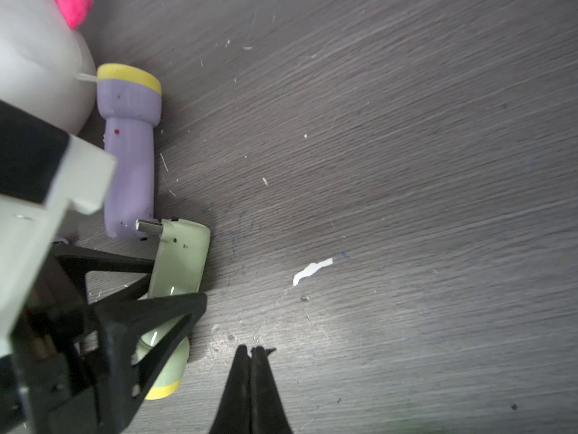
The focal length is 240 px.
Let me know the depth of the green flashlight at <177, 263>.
16.5 centimeters
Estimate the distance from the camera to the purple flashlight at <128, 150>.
16.6 centimeters
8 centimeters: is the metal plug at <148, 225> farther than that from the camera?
yep
